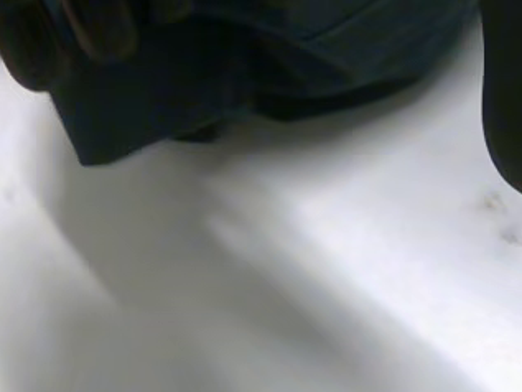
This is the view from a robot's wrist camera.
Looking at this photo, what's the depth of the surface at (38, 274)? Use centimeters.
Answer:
22.9 centimeters
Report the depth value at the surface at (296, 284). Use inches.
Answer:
7.8 inches
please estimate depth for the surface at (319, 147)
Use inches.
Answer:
9.4 inches
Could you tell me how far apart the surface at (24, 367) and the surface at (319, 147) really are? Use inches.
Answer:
4.8 inches
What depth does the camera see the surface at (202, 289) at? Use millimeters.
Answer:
206 millimeters
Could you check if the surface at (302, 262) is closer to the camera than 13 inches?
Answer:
Yes
